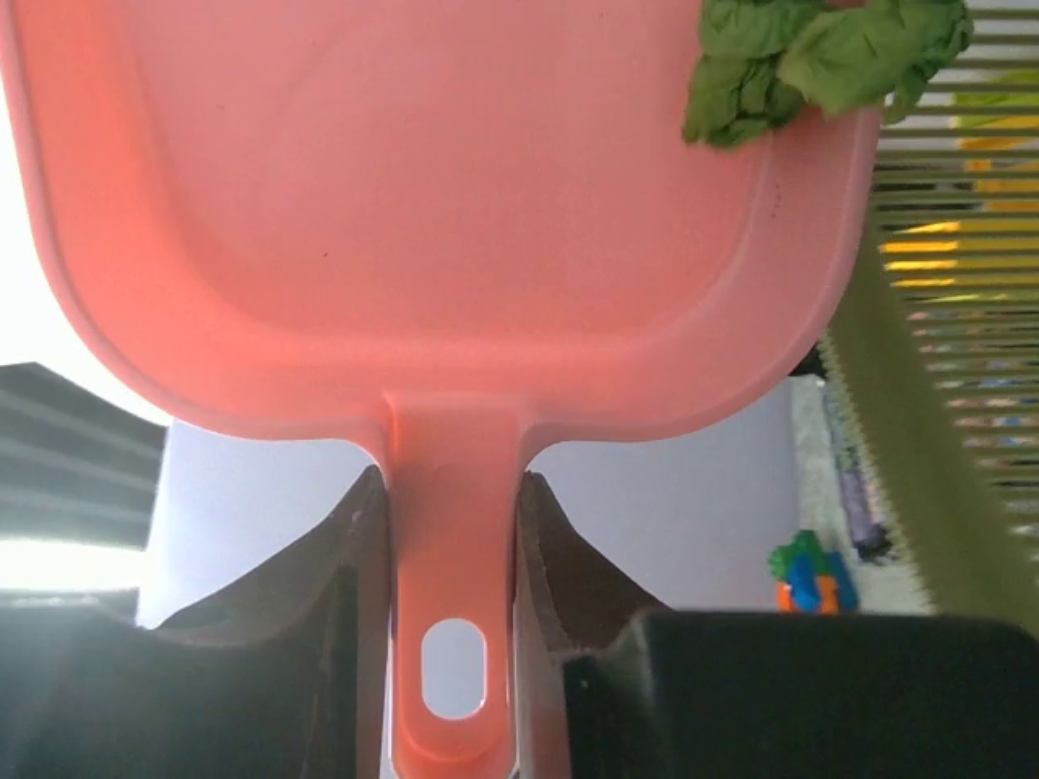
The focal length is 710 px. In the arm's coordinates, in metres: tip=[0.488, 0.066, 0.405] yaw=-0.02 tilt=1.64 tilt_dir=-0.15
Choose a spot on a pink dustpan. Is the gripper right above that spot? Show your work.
Pink dustpan: at (398, 244)
Spot straight below the gripper: (913, 499)
Offset right in the picture ≈ 0.028 m, ignoring height (the point only appears left of the landing spot because of the viewpoint)
Offset up in the picture ≈ -0.039 m, ignoring height (the point only appears above the landing spot because of the viewpoint)
Picture right, in the arm's axes = (cos(yaw), sin(yaw)) = (cos(-0.02), sin(-0.02)) = (1.000, -0.020)
Picture up, in the arm's axes = (-sin(yaw), cos(yaw)) = (0.020, 1.000)
Move = offset right · picture right + offset up · picture up = 0.028 · (1.000, -0.020) + (-0.039) · (0.020, 1.000) = (0.027, -0.040) m
Goal = tip + move = (0.488, 0.066) + (0.027, -0.040) = (0.515, 0.026) m
Length of the move = √(0.027² + (-0.040)²) = 0.048 m
Lined up (within 0.02 m)? 0.048 ≥ 0.02, so no
